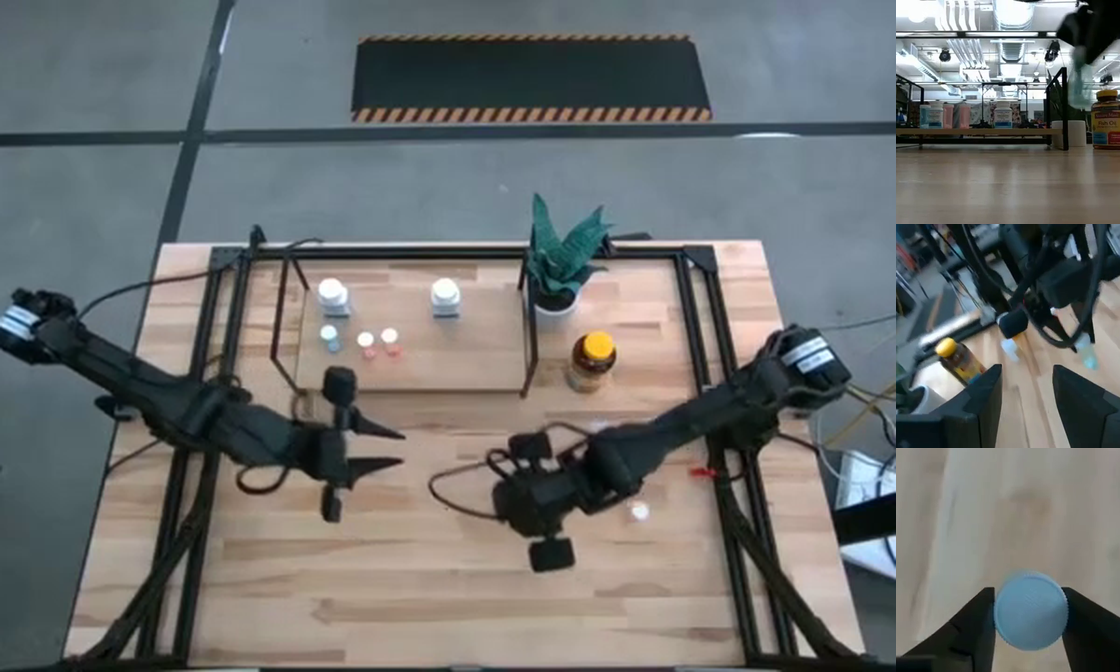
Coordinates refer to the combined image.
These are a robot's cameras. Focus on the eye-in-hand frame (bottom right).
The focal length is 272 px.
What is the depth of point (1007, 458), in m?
0.219
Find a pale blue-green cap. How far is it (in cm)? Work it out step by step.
Position in the image: (1030, 610)
Opposite edges: (1031, 570), (1031, 650)
Apparent size = 650 - 570 = 80 px
True size ~ 2.7 cm
Distance from the camera = focal length * true size / apparent size = 272 * 2.7 / 80 = 9.2 cm
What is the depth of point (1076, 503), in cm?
21.8
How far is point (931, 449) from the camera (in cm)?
21.8
